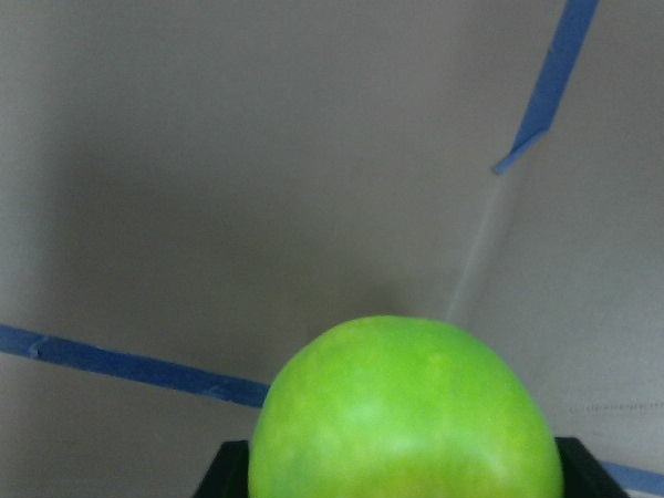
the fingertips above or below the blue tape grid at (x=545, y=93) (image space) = below
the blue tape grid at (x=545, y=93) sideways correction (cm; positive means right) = 5
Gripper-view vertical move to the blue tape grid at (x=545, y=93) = up
